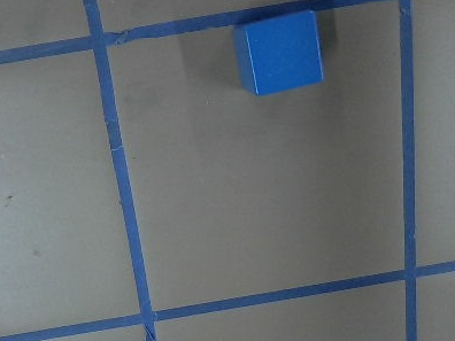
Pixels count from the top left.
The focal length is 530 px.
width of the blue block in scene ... 58 millimetres
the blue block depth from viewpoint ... 369 millimetres
